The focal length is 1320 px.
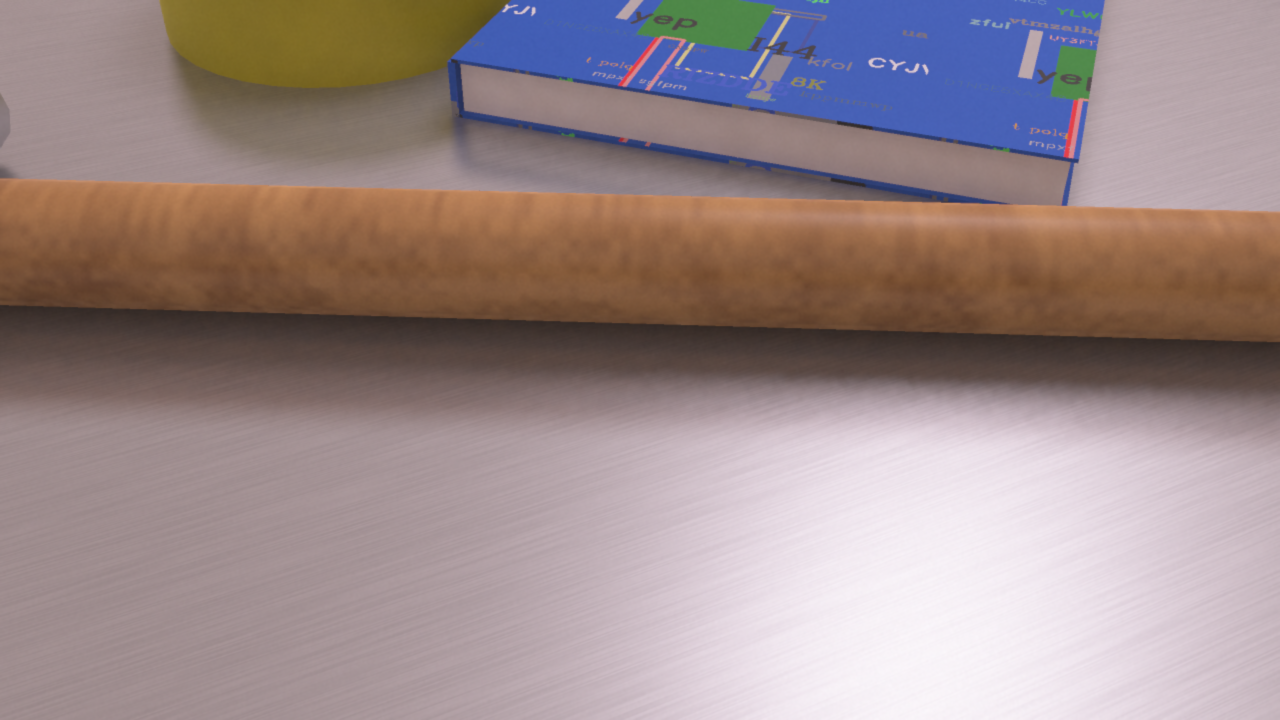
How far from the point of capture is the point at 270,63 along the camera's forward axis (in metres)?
0.34

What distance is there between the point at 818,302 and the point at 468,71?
0.12 meters

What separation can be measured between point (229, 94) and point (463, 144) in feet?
0.22

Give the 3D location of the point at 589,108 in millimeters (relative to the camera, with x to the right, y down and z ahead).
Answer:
(-12, -61, 317)

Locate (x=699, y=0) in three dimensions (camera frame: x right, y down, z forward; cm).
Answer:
(1.6, -9.5, 34.8)

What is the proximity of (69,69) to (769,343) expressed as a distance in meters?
0.21

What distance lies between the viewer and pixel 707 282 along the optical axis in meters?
0.24

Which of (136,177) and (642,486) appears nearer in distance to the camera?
(642,486)

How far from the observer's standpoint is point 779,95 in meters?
0.30

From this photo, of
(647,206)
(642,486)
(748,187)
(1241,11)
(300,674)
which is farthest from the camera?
(1241,11)

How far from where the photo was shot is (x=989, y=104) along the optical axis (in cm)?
30.2

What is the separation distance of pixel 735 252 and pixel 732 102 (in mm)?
71

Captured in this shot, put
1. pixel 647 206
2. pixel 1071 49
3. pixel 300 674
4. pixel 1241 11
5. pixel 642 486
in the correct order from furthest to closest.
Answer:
pixel 1241 11 → pixel 1071 49 → pixel 647 206 → pixel 642 486 → pixel 300 674

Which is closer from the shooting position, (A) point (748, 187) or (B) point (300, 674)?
(B) point (300, 674)

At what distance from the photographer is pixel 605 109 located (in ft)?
1.04

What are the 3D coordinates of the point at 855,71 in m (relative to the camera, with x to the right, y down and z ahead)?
(0.052, -0.069, 0.315)

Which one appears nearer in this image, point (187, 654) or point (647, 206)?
point (187, 654)

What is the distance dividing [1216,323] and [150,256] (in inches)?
7.84

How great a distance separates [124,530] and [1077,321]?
0.566 feet

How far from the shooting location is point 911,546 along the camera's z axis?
214 mm

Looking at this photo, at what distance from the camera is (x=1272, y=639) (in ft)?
0.65

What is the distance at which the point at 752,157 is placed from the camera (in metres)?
0.31

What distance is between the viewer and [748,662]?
0.642 feet
